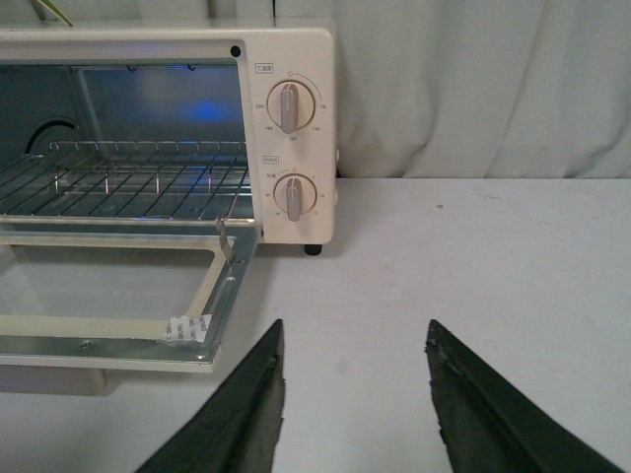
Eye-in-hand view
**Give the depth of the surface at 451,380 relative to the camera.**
0.083 m

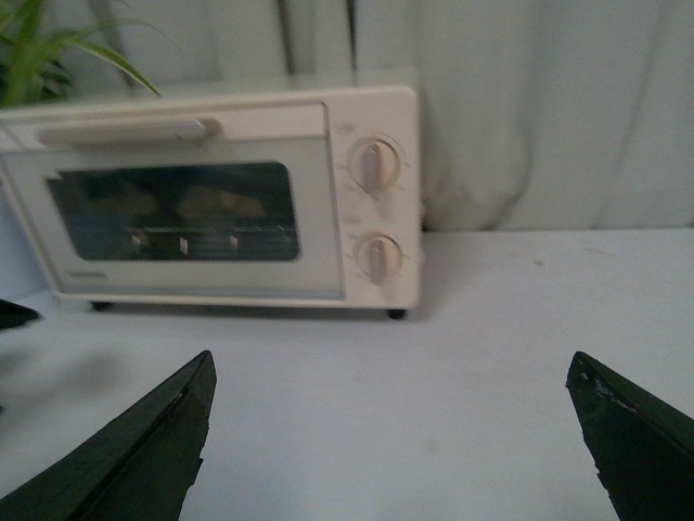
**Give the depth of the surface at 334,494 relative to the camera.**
0.255 m

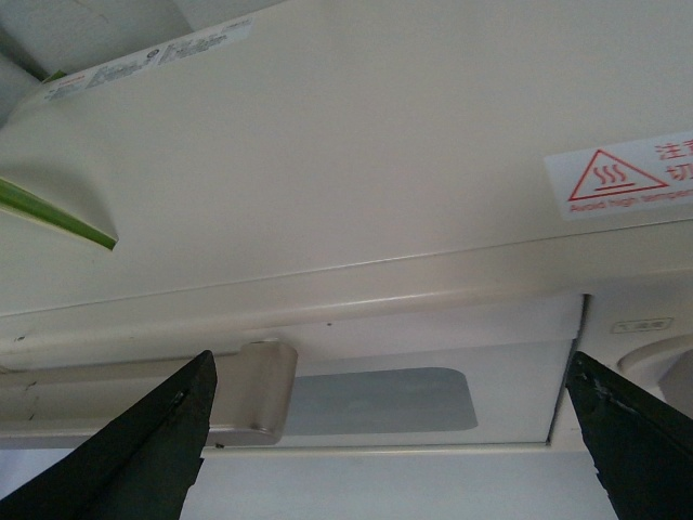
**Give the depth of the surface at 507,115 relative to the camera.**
0.128 m

